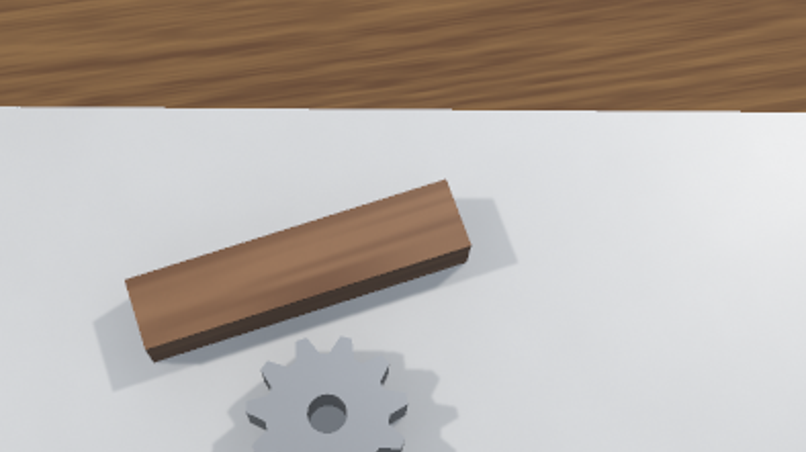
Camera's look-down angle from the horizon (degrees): 70°
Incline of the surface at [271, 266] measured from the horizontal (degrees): 0°
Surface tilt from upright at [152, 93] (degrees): 90°
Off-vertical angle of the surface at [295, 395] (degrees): 90°
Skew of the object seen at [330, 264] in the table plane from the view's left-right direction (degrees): 19°
